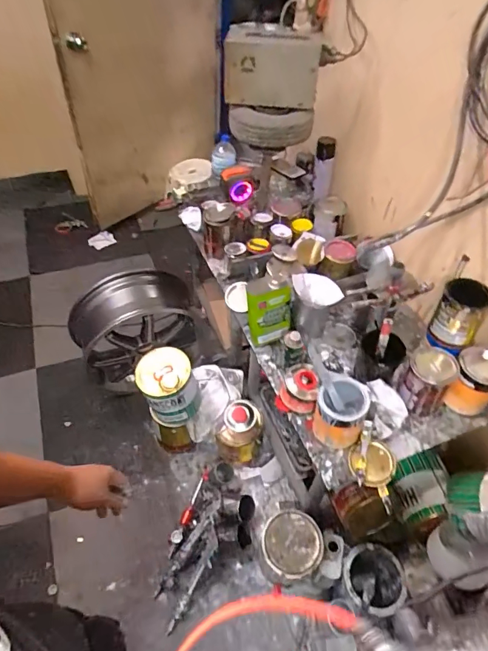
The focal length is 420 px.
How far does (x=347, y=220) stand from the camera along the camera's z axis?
1452 millimetres

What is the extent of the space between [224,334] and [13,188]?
1.397 m

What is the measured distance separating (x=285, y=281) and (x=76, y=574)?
105.2 centimetres

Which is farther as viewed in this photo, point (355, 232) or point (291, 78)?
point (355, 232)

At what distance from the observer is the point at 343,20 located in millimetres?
1399

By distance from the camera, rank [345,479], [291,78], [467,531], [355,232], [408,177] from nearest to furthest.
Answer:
[345,479], [467,531], [291,78], [355,232], [408,177]

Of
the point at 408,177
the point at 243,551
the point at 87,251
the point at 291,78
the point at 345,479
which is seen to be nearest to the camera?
the point at 345,479

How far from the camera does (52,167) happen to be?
2.142 metres

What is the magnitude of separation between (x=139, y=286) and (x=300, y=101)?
78.6 centimetres

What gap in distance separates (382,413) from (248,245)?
61.7cm

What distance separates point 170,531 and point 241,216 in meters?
1.001

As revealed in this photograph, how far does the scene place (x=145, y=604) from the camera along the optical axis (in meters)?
1.207

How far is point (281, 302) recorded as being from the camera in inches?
41.65

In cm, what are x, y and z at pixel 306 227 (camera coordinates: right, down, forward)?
(19.9, -31.0, 133.8)

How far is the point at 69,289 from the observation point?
2.012 m

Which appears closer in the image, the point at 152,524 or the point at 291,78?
the point at 291,78

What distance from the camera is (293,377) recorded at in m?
1.012

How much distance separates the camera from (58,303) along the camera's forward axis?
6.311ft

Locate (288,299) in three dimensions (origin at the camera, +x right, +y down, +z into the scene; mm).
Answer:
(111, -66, 1054)

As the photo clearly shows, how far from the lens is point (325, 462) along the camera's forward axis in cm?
93.7

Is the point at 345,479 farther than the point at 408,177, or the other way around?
the point at 408,177

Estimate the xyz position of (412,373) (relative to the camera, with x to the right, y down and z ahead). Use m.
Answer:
(0.381, 0.108, 0.958)

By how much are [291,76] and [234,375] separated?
3.059ft
